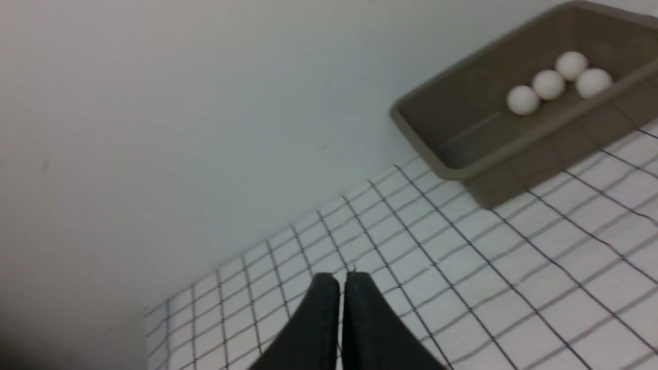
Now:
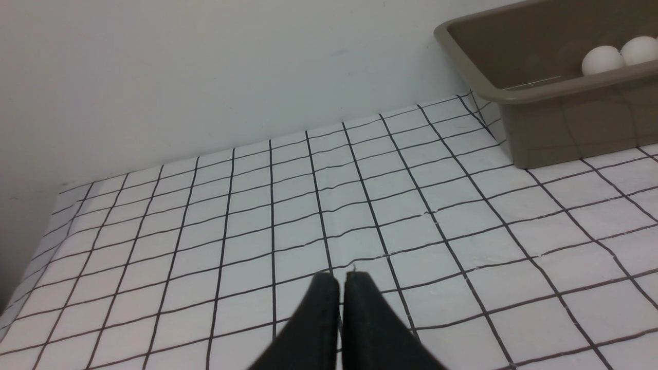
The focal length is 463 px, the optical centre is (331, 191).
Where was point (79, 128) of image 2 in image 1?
[146, 267]
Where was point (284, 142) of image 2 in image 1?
[303, 225]
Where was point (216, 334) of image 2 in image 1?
out of view
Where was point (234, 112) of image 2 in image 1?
[259, 216]
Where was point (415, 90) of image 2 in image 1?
[391, 154]
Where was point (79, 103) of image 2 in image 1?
[142, 250]
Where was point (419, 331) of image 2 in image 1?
[453, 363]
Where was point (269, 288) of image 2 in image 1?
hidden
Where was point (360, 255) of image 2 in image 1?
hidden
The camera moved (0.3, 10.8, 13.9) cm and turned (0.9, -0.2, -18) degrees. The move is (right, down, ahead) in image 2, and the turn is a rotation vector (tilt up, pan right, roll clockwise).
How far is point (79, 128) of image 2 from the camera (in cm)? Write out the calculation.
Same point in image 1: (146, 267)
Lens distortion: small
Without the rotation = (146, 267) rotated by (-0.9, 0.2, 18) degrees = (132, 214)
Disparity in y = 214 − 128 = 86 px
Pixels from centre = 214 − 191 = 23 px
Depth = (focal length × move down − pixels from centre × move ahead) ÷ disparity = (463 × 10.8 − 23 × 13.9) ÷ 86 = (5000.4 − 319.7) ÷ 86 = 4680.7 ÷ 86 = 54.4 cm
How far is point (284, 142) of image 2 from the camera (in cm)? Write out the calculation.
Same point in image 1: (303, 225)
Lens distortion: small
Without the rotation = (303, 225) rotated by (-0.9, 0.2, 18) degrees = (294, 222)
Disparity in y = 222 − 142 = 80 px
Pixels from centre = 222 − 191 = 31 px
Depth = (focal length × move down − pixels from centre × move ahead) ÷ disparity = (463 × 10.8 − 31 × 13.9) ÷ 80 = (5000.4 − 430.9) ÷ 80 = 4569.5 ÷ 80 = 57.1 cm
